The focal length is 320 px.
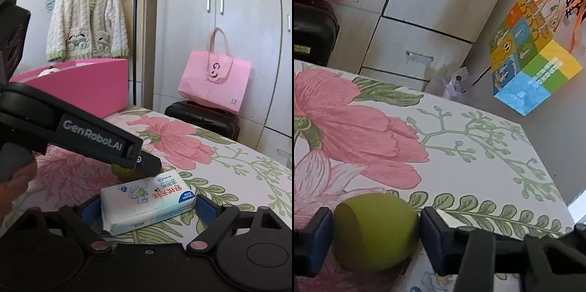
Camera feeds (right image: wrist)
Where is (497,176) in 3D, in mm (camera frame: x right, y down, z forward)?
(52, 27, 283)

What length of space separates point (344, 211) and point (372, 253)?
0.073ft

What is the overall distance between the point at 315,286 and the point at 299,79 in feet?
0.57

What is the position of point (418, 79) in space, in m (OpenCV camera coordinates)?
(-0.071, -0.233, 1.114)

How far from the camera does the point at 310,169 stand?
0.19 m

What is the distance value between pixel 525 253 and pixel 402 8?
926 mm

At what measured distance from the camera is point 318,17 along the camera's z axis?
2.135 feet

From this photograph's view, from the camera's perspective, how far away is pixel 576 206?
65.7cm

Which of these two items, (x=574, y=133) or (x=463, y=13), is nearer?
(x=574, y=133)

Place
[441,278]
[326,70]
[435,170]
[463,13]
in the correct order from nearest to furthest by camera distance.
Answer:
[441,278] < [435,170] < [326,70] < [463,13]

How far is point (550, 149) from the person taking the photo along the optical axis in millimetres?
722

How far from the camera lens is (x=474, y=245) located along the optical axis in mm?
97

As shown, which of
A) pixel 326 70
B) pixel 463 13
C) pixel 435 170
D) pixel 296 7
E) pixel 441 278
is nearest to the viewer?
pixel 441 278

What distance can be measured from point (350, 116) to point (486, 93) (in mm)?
792

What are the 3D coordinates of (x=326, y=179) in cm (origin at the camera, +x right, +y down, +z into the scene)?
(-6.9, 2.1, 18.6)

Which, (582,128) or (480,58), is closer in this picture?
(582,128)

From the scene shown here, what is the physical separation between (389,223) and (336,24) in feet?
2.29

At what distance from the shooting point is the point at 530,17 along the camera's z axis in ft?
2.32

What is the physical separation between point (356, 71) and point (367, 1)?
0.801 ft

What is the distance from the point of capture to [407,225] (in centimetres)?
14.0

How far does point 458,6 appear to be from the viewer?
0.95 metres

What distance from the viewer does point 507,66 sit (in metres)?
0.73

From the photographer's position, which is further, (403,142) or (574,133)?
(574,133)
